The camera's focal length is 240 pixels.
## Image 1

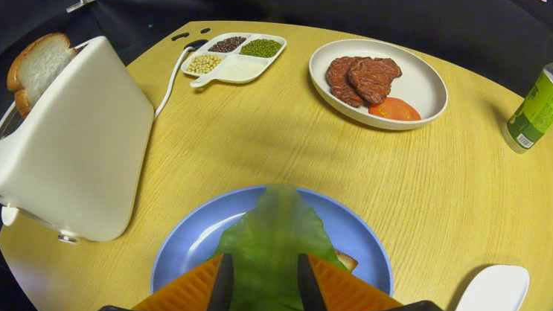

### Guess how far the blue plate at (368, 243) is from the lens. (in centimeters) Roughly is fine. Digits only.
19

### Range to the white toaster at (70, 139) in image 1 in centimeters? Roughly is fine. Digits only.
16

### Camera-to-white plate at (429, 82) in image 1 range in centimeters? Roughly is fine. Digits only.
31

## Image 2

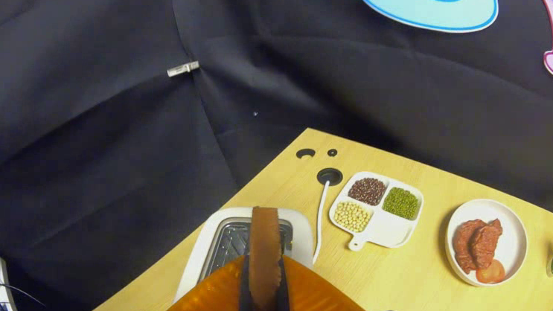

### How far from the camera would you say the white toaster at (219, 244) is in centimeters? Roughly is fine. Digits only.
24

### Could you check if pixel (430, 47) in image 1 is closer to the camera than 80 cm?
Yes

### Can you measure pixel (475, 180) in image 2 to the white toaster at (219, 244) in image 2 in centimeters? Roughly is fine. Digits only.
60

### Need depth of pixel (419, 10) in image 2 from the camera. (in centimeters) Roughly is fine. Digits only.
32

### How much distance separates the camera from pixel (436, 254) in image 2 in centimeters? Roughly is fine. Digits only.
32

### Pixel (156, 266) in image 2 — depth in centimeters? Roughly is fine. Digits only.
38

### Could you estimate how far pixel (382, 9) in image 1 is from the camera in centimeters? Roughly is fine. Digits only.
39

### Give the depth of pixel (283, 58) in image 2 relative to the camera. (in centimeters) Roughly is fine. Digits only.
60

